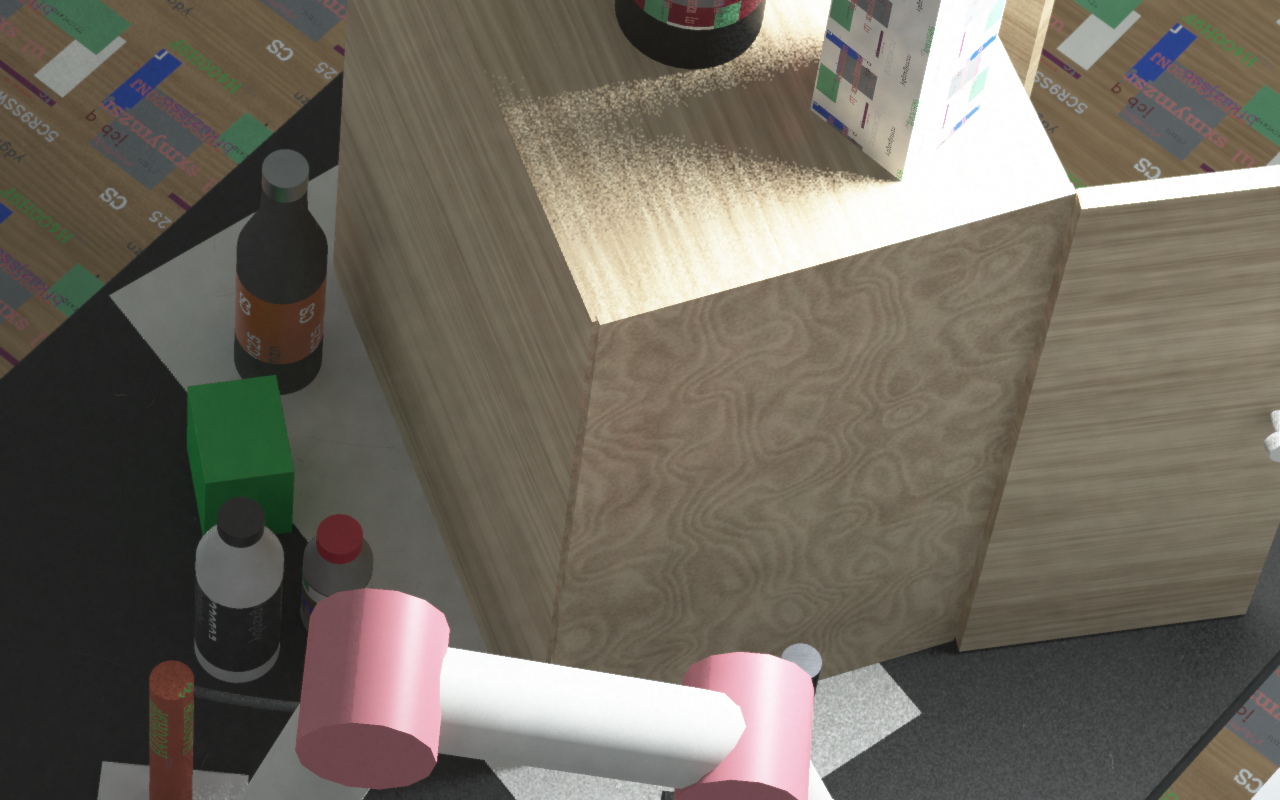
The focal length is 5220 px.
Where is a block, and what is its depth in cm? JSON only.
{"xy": [240, 449], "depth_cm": 342.1}
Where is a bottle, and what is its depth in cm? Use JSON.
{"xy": [281, 280], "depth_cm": 341.8}
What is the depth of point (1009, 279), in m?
3.081
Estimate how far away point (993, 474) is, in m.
3.292
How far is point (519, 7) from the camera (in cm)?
305.9
